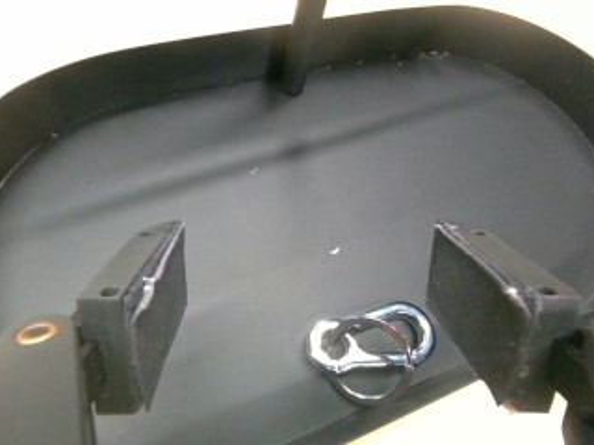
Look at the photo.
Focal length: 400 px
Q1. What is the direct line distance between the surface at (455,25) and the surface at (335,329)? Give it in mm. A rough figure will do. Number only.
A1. 171

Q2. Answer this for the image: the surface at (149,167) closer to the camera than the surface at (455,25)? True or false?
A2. True

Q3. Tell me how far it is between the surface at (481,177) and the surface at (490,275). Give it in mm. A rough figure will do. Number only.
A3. 133

